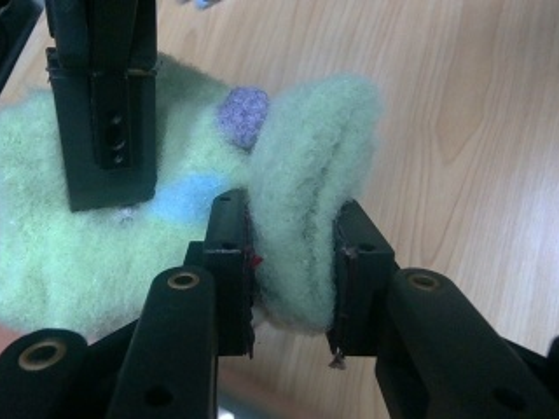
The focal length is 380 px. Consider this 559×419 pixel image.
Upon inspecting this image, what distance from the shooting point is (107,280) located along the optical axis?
91mm

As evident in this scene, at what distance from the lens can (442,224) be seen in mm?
210

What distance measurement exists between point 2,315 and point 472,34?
27.3 cm

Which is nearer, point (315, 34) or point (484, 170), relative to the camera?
point (484, 170)

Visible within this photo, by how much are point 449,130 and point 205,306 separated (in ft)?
0.673

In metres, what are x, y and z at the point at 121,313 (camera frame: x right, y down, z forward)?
(-0.040, 0.026, 0.092)

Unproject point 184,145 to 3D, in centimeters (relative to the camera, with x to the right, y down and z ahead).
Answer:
(-2.5, -1.7, 9.7)

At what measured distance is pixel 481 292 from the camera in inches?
7.62

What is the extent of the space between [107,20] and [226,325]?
6.0cm

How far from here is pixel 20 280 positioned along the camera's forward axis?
85 mm

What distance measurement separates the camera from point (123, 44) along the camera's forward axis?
0.208 ft

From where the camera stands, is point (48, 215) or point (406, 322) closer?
point (406, 322)

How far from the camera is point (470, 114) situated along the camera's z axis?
22.4cm

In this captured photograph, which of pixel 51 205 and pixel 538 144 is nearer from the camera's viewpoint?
pixel 51 205

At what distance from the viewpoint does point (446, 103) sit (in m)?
0.231

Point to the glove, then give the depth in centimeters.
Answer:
(303, 191), 8.1 centimeters

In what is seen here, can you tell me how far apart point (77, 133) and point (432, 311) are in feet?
0.253

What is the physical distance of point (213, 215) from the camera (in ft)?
0.277
